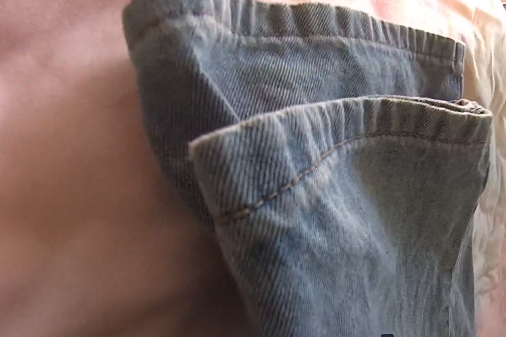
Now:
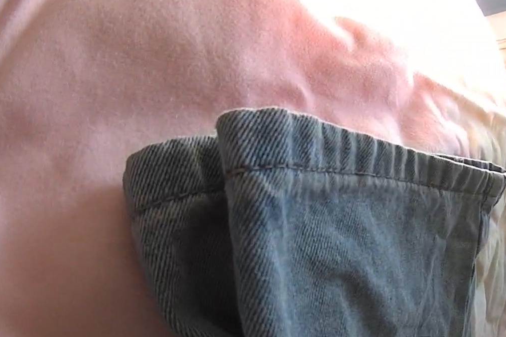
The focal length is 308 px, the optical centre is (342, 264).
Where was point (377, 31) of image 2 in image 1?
out of view
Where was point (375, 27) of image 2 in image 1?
out of view
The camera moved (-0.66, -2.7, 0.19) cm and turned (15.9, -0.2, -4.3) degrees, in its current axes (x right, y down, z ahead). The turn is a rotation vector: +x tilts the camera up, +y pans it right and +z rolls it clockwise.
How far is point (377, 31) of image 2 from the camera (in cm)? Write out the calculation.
In image 1: out of view, so can't triangulate
Depth by eye ≈ 16.4 cm
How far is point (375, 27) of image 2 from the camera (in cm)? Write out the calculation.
In image 1: out of view, so can't triangulate
Depth by eye ≈ 16.2 cm
